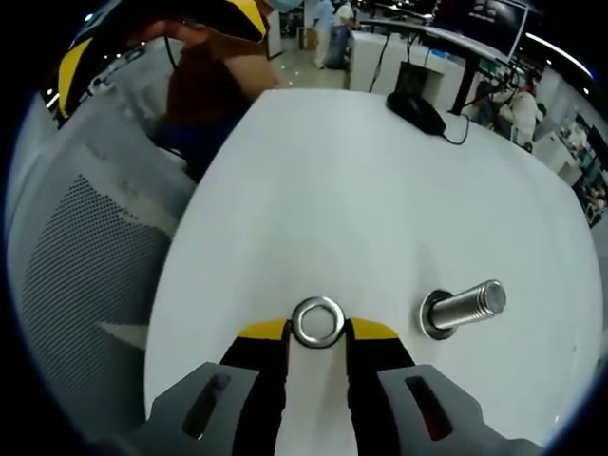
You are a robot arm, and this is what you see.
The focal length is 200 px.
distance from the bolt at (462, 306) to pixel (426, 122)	10.3 inches
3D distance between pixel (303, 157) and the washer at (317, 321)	6.3 inches
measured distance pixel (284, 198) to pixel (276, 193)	0.4 inches
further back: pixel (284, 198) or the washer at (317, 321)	Pixel (284, 198)
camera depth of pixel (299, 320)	4.8 inches
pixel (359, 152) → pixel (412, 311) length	6.6 inches
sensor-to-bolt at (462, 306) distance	3.2 inches
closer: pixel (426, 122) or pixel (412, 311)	Pixel (412, 311)
